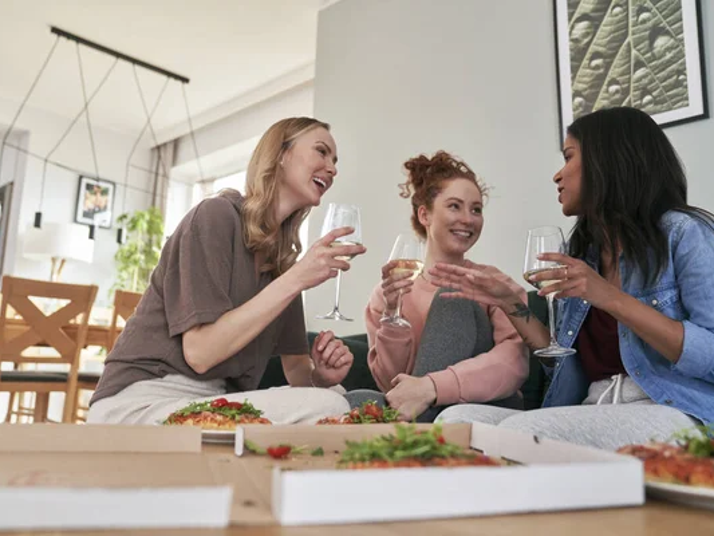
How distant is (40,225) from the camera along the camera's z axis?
5.48m

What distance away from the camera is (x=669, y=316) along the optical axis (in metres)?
1.30

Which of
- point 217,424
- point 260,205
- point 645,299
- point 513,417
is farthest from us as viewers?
point 260,205

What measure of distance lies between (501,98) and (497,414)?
189 cm

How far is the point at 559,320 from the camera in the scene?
158 cm

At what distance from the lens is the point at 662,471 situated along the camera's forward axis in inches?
22.4

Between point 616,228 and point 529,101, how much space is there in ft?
4.80

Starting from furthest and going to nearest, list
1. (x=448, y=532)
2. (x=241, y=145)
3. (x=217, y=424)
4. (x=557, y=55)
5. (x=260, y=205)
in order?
1. (x=241, y=145)
2. (x=557, y=55)
3. (x=260, y=205)
4. (x=217, y=424)
5. (x=448, y=532)

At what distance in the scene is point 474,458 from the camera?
55cm

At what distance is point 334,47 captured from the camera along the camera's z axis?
3.77 meters

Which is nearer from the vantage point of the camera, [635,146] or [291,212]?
[635,146]

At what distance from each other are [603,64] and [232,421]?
2.17 meters

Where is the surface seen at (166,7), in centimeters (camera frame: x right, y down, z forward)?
(-131, -180, 418)

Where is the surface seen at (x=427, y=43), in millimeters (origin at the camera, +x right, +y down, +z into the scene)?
(372, -1177, 3193)

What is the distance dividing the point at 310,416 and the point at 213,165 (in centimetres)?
543

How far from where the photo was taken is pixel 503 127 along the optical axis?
2.78 meters

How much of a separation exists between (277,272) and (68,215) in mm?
5046

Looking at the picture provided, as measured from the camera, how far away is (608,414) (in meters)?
1.08

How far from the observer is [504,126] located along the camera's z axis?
9.09 feet

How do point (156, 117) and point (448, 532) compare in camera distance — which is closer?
point (448, 532)

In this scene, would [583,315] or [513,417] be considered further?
[583,315]

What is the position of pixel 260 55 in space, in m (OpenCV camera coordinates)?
(-0.77, -1.68, 4.81)

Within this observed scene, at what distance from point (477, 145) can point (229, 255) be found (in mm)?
1698
